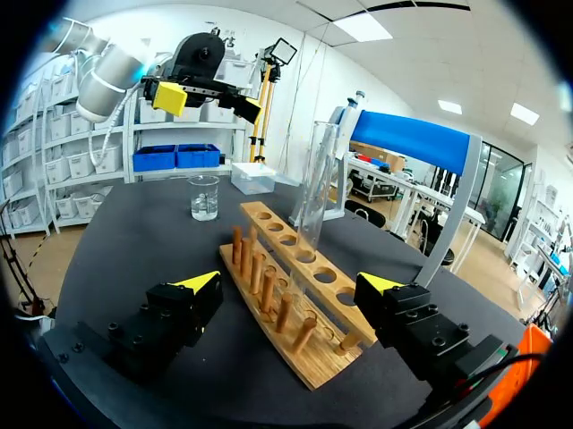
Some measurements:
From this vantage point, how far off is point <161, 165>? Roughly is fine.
135 cm
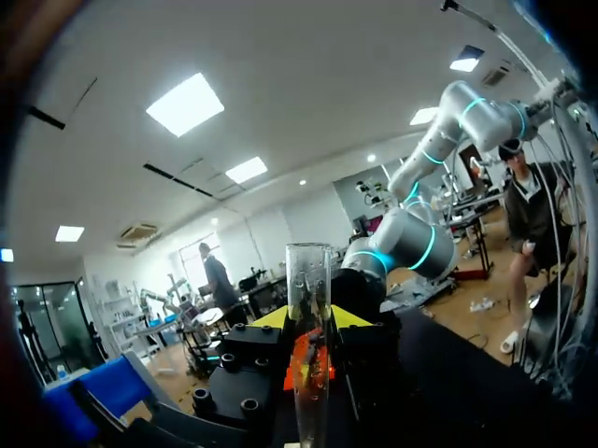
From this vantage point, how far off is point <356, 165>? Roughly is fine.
477 cm
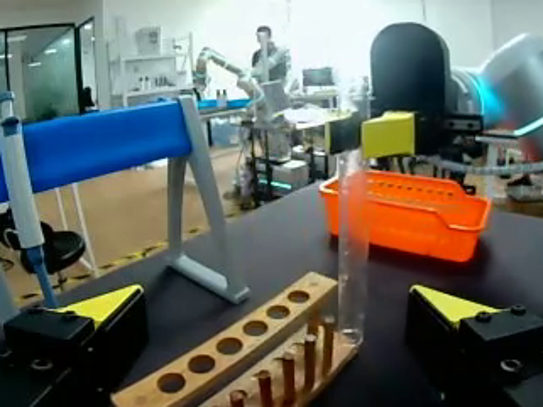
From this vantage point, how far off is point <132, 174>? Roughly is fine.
413 cm
